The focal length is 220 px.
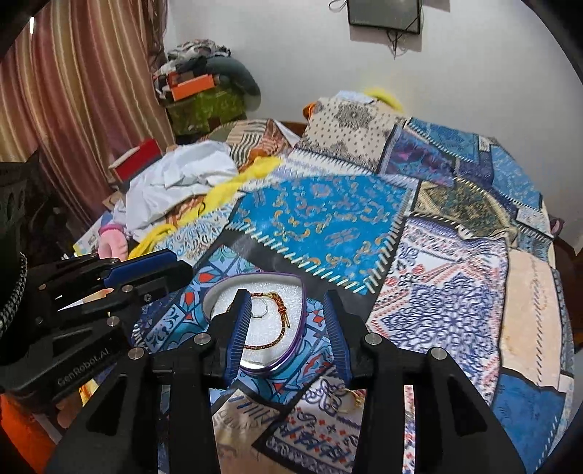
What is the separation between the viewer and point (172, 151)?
0.780m

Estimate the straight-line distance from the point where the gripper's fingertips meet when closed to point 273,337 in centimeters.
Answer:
7.4

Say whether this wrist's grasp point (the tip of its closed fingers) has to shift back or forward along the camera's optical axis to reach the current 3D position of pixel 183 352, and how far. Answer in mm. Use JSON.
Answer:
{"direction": "back", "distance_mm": 60}

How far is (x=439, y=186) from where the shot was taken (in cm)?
35.0

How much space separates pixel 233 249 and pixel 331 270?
12.1 centimetres

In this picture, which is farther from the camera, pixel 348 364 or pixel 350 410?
pixel 350 410

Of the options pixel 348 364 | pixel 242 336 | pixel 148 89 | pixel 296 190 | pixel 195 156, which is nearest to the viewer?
pixel 348 364

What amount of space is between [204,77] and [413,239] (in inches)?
58.13

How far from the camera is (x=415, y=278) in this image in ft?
0.717

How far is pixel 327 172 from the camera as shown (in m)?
0.501

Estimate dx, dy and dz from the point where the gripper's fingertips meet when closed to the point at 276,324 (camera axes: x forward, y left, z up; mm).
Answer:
(64, 7, -39)

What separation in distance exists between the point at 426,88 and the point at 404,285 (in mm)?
1307

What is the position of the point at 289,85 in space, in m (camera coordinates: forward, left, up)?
(1.286, -0.040, 1.069)

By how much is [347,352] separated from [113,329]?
3.80 inches

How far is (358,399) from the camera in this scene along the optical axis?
0.418 feet

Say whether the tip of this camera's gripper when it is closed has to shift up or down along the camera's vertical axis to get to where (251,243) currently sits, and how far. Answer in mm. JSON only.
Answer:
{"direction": "up", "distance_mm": 33}

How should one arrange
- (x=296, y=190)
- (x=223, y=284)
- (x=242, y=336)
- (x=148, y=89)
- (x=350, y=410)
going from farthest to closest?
(x=148, y=89), (x=296, y=190), (x=223, y=284), (x=350, y=410), (x=242, y=336)

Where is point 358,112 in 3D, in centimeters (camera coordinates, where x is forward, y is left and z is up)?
(49.9, -19.6, 33.6)

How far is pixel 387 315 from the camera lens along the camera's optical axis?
0.650ft

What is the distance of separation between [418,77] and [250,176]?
1.190m

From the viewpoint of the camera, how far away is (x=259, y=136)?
3.025ft

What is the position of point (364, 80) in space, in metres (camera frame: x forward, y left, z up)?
(1.032, -0.486, 0.962)

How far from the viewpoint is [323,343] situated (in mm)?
196

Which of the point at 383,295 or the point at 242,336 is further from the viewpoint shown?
the point at 383,295

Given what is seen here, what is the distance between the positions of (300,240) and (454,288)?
0.191 m

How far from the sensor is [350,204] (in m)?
0.320

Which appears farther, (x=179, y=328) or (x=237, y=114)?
(x=237, y=114)
